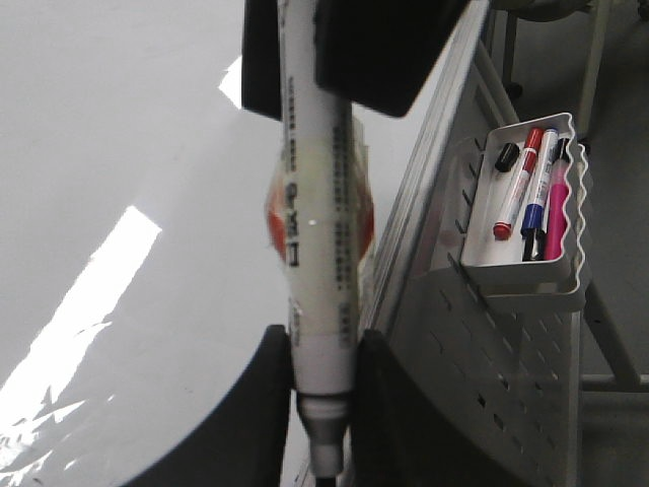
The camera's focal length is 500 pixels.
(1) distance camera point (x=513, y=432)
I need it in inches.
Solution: 19.0
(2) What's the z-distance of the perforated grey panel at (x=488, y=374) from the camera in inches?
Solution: 18.3
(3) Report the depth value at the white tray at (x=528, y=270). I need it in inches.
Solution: 17.0
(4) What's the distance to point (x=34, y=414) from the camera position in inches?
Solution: 8.1
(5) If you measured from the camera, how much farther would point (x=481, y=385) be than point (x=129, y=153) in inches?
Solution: 6.2
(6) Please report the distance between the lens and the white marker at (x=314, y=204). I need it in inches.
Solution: 4.2
